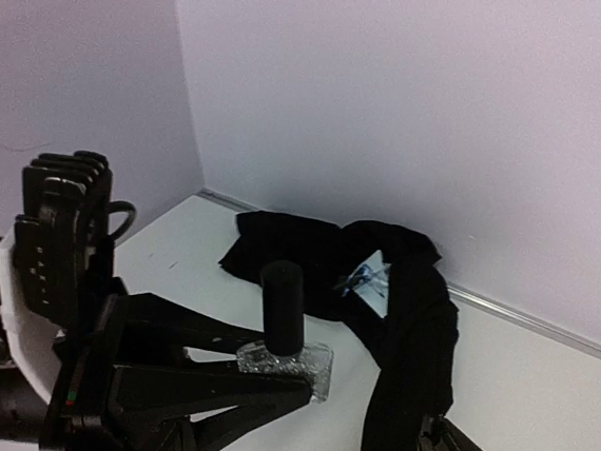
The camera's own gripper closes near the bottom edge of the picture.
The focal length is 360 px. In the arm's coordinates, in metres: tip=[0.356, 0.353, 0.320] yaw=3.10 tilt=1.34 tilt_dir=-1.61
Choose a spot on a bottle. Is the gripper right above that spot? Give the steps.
Bottle: pixel (285, 355)
Where the gripper would land: below the picture
Offset right in the picture ≈ -0.012 m
Offset up in the picture ≈ 0.044 m
Picture right, in the arm's axes = (cos(yaw), sin(yaw)) = (cos(3.10), sin(3.10)) = (-0.999, 0.042)
Picture up, in the arm's axes = (-sin(yaw), cos(yaw)) = (-0.042, -0.999)
Move = offset right · picture right + offset up · picture up = -0.012 · (-0.999, 0.042) + 0.044 · (-0.042, -0.999) = (0.010, -0.044) m
Goal = tip + move = (0.356, 0.353) + (0.010, -0.044) = (0.366, 0.309) m
Distance to move = √(0.010² + (-0.044)²) = 0.045 m
Lined up (within 0.02 m)? 0.045 ≥ 0.02, so no
